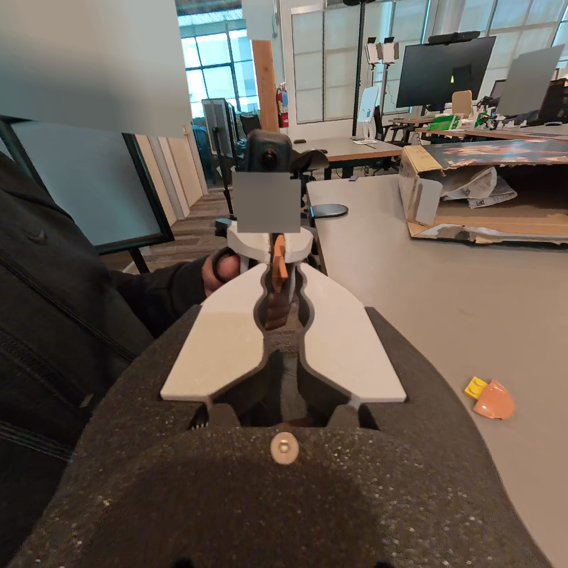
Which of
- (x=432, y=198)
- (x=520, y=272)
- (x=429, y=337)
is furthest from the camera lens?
(x=432, y=198)

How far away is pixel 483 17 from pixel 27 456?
8.329 meters

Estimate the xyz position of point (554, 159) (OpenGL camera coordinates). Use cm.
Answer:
(37.0, 17.0, -32.6)

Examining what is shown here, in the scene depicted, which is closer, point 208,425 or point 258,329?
point 208,425

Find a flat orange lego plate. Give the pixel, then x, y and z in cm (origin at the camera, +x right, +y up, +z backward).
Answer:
(279, 261), at (-0.2, 1.2, -12.7)

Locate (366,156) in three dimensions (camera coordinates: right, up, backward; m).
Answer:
(0.564, 0.866, -1.621)

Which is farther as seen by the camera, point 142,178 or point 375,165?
point 375,165

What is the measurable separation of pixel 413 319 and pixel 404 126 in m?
4.730

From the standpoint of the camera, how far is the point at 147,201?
57.1 cm

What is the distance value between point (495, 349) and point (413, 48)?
6.563 m

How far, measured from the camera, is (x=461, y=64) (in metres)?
4.542

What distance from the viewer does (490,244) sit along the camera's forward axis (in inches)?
12.07

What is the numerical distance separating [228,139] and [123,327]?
1.611m

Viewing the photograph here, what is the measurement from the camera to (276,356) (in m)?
0.200

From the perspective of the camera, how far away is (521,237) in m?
0.281

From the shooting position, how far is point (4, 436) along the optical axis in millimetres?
105

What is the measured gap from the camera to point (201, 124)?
4019 mm

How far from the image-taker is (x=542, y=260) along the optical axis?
268 millimetres
